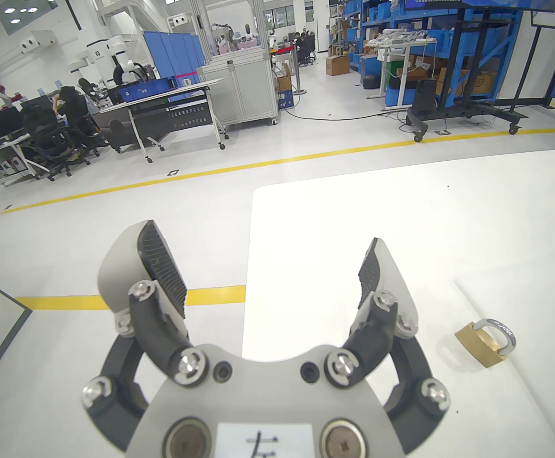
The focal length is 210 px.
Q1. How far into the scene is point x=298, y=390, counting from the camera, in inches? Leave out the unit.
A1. 2.2

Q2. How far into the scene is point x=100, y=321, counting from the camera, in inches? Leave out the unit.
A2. 46.8

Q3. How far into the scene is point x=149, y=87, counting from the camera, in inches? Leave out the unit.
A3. 93.0

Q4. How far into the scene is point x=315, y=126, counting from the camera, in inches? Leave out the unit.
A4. 107.3

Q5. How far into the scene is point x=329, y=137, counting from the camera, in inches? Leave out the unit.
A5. 95.9

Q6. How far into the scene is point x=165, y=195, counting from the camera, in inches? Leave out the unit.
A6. 82.9

